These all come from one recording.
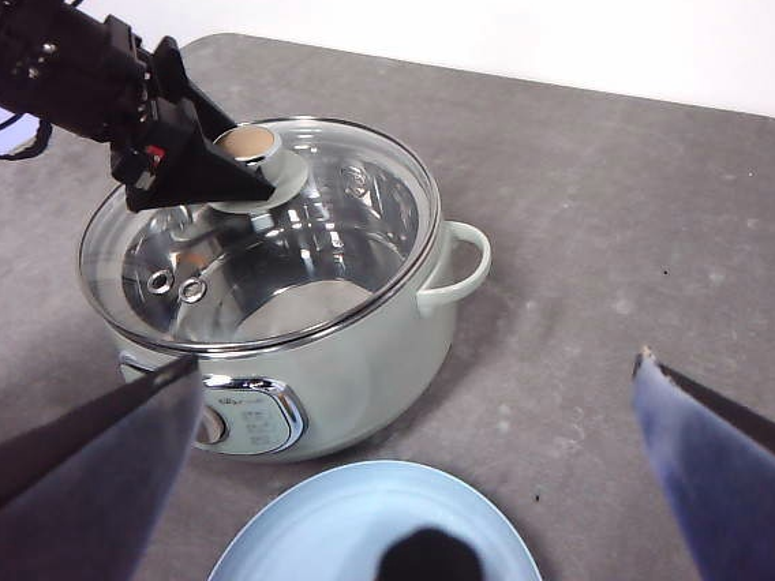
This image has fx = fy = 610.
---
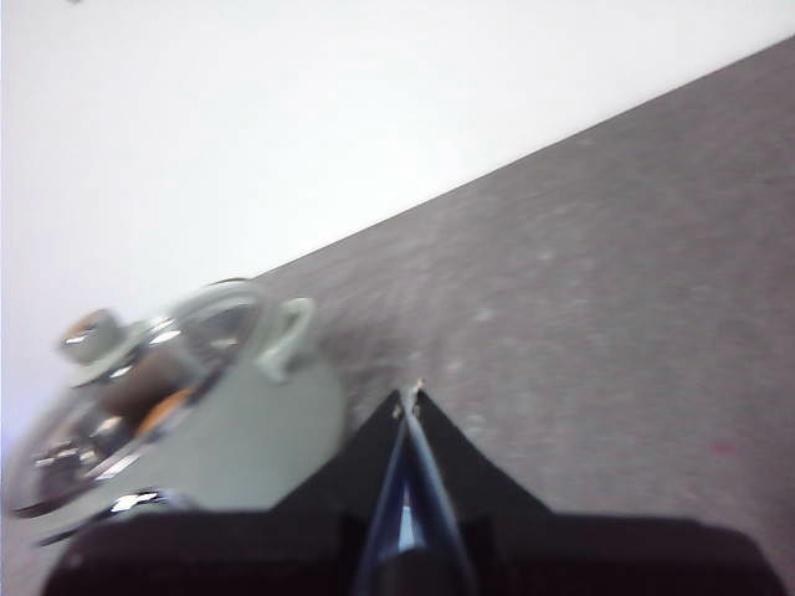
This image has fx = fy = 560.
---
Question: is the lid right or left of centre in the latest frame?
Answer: left

